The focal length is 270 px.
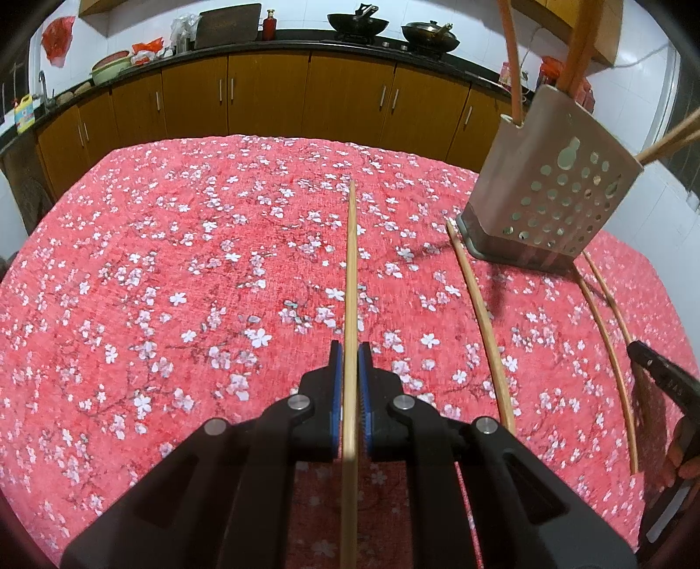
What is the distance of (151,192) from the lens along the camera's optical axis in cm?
19.6

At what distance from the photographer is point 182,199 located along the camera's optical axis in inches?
7.63

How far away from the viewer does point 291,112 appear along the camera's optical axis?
106.3 cm

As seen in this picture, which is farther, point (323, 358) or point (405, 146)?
point (405, 146)

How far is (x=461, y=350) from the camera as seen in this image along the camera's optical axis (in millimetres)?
143

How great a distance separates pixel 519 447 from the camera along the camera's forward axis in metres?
0.054

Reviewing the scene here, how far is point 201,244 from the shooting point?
0.165m

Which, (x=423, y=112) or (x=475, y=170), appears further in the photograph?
(x=475, y=170)

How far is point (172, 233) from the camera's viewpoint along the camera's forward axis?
16.7 centimetres

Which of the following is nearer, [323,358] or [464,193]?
[323,358]

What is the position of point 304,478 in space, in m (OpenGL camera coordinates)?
(-0.019, -0.082, -0.092)

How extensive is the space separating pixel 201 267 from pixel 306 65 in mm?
1214

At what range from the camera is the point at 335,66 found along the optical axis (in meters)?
0.898

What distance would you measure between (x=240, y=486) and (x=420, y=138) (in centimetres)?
144.3

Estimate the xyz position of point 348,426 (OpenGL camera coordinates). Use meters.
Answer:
(0.000, -0.057, -0.098)

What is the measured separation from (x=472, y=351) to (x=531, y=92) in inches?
87.41

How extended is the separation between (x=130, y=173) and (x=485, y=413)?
39.5 cm

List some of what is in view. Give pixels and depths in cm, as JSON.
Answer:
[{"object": "chopstick", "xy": [350, 280], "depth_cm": 15.6}, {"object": "red tabletop", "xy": [175, 272], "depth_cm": 14.7}, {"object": "holder", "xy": [551, 193], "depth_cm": 14.4}]
